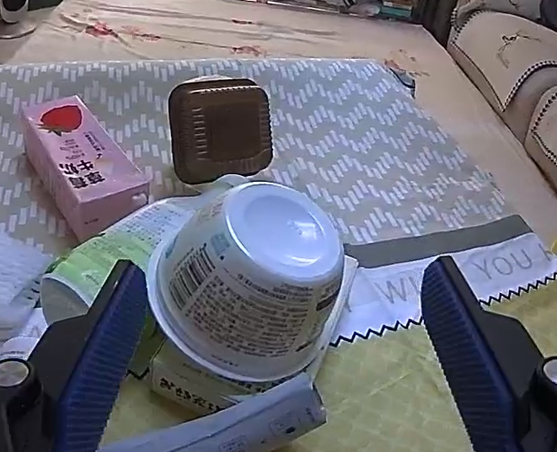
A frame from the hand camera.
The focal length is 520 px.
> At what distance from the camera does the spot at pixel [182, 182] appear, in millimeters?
Looks like 377 mm.
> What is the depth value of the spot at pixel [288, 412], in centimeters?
Estimated at 19.6 cm.
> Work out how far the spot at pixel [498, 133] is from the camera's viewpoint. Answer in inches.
The camera is 66.4 in from the spot at pixel [498, 133].
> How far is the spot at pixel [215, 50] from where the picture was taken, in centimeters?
I'd say 183.9 cm.
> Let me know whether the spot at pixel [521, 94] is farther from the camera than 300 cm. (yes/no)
No.
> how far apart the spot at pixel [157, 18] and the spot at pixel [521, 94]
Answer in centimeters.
Roughly 148.3 cm in a straight line.
